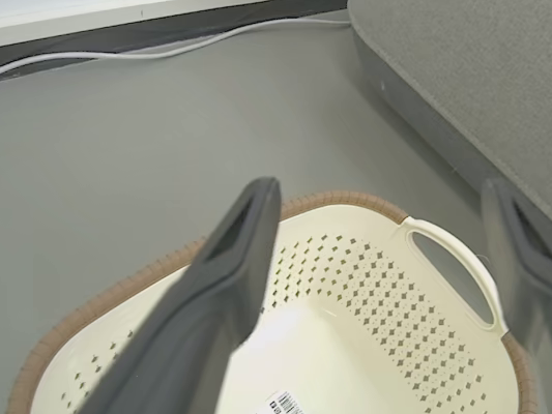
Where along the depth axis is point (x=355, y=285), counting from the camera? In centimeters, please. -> ~41.8 cm
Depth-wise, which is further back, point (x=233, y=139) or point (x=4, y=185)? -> point (x=233, y=139)
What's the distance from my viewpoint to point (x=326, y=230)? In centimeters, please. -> ~37.8 cm
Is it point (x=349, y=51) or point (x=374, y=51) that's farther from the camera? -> point (x=349, y=51)
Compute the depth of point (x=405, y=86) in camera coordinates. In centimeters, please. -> ~51.4 cm
